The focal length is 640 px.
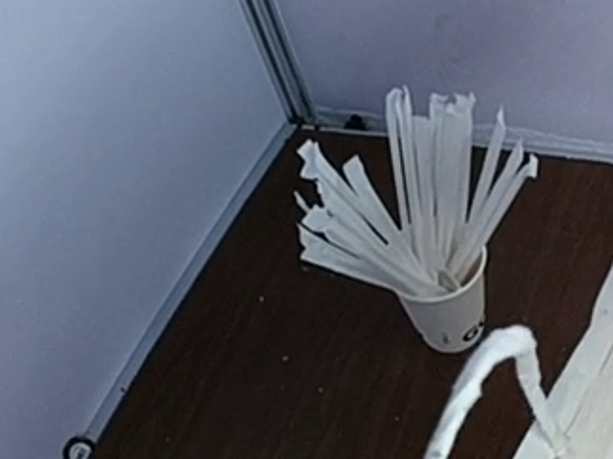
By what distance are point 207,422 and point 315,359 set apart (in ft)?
0.416

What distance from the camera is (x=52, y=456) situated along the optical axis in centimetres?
63.2

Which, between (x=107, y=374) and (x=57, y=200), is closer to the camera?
(x=57, y=200)

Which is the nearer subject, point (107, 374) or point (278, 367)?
point (278, 367)

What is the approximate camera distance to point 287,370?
0.629 metres

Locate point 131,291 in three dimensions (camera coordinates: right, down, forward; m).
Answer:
(-0.200, 0.071, 0.714)

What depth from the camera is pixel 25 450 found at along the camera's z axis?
0.604 metres

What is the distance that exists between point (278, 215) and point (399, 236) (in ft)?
0.980

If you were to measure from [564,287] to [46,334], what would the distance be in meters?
0.523

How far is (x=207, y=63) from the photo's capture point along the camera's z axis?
0.765 metres

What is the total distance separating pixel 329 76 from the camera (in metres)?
0.862

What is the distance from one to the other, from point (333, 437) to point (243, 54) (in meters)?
0.499

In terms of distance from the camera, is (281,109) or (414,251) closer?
(414,251)

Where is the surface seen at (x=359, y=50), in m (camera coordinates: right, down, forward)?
(0.066, -0.232, 0.801)

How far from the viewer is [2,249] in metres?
0.567

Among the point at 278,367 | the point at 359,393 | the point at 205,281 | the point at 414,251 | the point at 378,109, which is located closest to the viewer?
the point at 414,251

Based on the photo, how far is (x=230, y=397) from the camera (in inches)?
24.79

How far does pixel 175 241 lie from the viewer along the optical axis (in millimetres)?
766

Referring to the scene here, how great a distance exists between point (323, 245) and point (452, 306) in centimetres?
13.5

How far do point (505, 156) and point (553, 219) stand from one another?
11.6cm

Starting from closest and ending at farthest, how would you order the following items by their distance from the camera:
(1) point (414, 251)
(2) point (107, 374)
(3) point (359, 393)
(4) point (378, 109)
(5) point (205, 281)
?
(1) point (414, 251), (3) point (359, 393), (2) point (107, 374), (5) point (205, 281), (4) point (378, 109)

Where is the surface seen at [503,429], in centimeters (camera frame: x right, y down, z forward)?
(16.6, 17.5, 51.4)

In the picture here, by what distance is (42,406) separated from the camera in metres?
0.621
